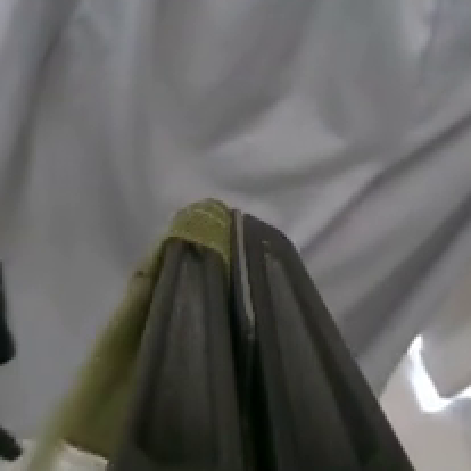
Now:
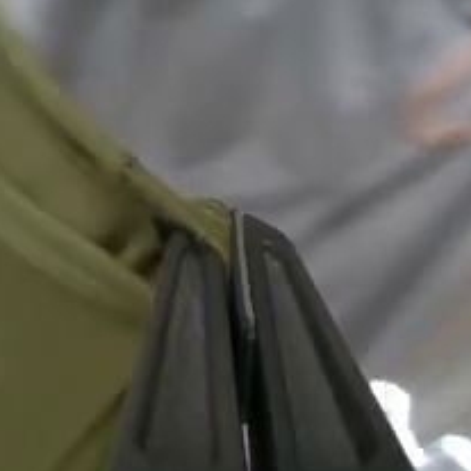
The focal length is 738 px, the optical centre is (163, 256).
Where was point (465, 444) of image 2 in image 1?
out of view
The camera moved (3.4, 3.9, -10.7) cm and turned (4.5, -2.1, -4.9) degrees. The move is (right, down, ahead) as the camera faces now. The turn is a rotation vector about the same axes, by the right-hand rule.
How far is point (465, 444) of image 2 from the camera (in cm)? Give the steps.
Match in image 1: out of view, so can't triangulate
Depth: about 127.5 cm
